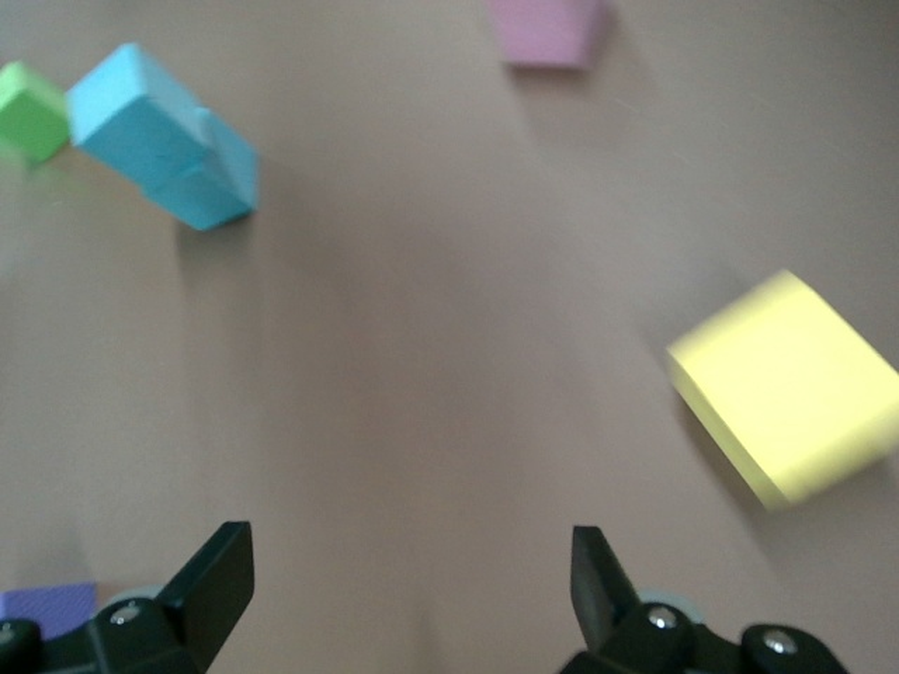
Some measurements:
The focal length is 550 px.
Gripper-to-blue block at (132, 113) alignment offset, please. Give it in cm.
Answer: left by 19.4 cm, then up by 18.3 cm
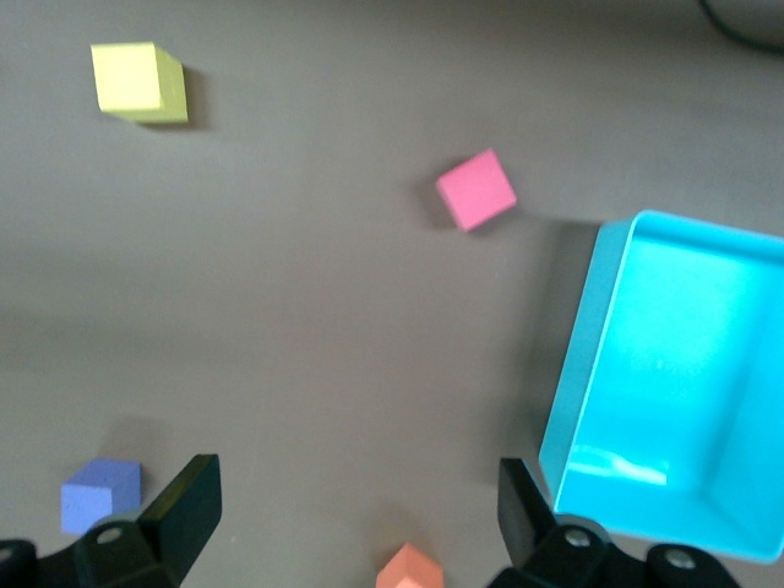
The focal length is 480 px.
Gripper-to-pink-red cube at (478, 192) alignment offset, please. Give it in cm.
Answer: right by 9.7 cm, then up by 12.6 cm
